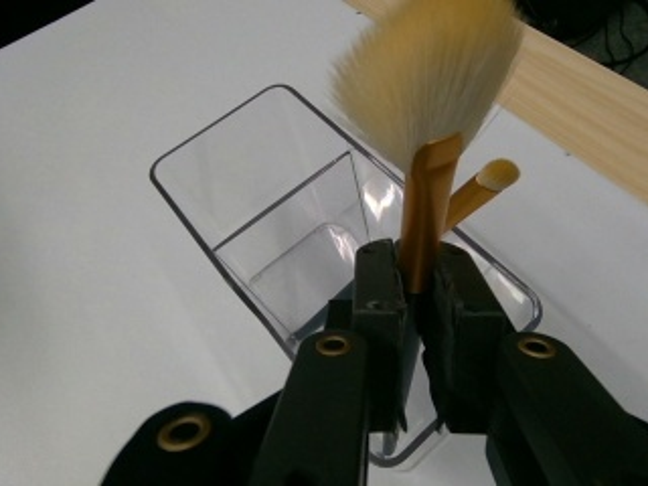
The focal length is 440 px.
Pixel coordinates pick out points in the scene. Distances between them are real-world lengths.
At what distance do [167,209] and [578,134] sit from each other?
273 millimetres

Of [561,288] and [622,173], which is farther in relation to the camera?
[622,173]

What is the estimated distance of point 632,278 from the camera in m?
0.21

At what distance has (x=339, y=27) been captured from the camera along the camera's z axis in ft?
1.12

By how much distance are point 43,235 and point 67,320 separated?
2.73 inches

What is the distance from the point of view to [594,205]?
22.9 cm

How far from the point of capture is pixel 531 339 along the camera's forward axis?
0.07 metres

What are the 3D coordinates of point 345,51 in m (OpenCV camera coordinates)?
(0.016, -0.139, 0.319)

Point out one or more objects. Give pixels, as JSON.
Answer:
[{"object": "clear box", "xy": [239, 191]}]

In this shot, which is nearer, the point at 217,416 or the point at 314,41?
the point at 217,416

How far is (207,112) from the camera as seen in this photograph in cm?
32.4

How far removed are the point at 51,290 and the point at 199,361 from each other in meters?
0.11

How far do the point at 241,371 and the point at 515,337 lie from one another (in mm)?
176

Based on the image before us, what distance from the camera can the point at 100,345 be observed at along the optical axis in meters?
0.25

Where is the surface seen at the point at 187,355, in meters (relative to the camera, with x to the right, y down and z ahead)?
(-0.070, 0.058, 0.235)

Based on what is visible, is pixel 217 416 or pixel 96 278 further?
pixel 96 278

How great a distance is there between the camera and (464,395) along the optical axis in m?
0.08

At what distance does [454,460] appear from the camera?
184 millimetres
